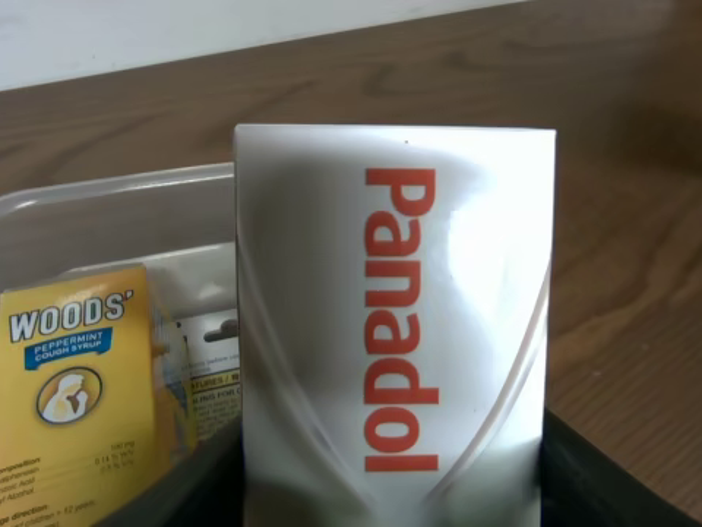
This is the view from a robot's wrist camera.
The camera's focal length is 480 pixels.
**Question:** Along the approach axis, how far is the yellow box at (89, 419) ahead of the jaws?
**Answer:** The yellow box at (89, 419) is 19 mm ahead.

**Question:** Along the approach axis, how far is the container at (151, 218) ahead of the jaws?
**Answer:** The container at (151, 218) is 79 mm ahead.

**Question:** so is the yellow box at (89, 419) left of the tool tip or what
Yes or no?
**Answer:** yes

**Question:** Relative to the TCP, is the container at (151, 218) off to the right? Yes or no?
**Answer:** no

